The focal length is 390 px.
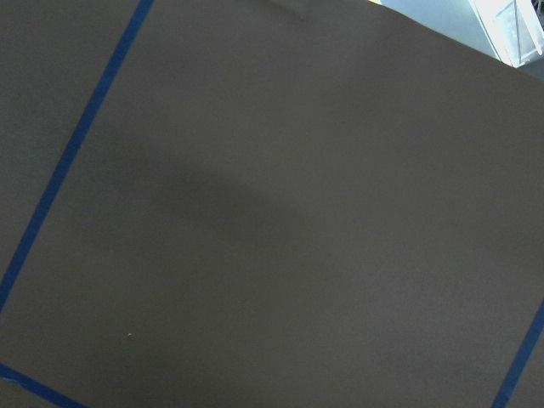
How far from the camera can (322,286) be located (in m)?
0.32

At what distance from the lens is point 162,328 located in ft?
1.05

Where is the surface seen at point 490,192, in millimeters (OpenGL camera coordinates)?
(176, 8, -316)

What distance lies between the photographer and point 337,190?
1.047 feet

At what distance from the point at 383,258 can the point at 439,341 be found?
80 millimetres

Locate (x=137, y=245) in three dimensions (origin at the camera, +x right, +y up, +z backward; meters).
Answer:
(-0.111, -0.035, -0.322)

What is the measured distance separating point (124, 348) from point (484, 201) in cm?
31.6

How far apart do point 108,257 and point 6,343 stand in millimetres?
111

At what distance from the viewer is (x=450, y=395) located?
1.036 ft

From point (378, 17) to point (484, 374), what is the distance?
302 mm

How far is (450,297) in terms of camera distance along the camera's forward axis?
0.32 m

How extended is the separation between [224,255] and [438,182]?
183 mm

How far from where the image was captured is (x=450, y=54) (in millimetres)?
318

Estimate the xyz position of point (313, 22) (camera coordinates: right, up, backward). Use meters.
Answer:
(0.034, 0.148, -0.321)

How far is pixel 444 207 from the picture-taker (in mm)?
317

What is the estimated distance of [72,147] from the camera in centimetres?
32.3

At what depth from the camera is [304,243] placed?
0.32 meters

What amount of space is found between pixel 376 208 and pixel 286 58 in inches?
5.63
